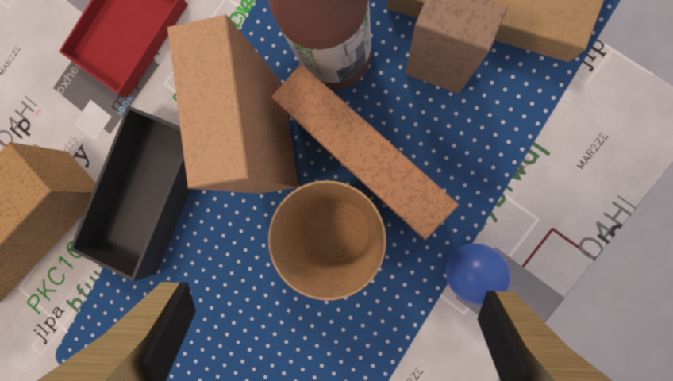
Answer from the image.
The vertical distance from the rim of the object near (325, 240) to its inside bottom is 6 cm.
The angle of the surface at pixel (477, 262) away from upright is 56 deg.
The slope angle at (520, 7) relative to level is 0 deg.
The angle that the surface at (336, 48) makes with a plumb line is 1 deg.
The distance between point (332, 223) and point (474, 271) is 10 cm.
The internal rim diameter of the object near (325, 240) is 7 cm.
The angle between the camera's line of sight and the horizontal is 83 deg.
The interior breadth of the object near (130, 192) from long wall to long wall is 5 cm.
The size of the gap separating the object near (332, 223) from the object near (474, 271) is 5 cm.
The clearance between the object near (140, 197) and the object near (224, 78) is 3 cm.
